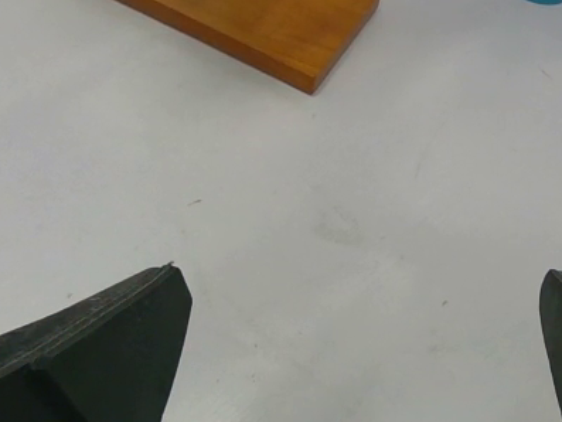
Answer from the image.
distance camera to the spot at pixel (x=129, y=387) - 0.123m
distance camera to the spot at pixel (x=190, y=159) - 0.424m
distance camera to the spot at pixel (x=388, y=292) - 0.382m
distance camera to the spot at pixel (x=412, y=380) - 0.354m
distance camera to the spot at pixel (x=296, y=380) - 0.352m
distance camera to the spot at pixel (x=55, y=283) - 0.375m
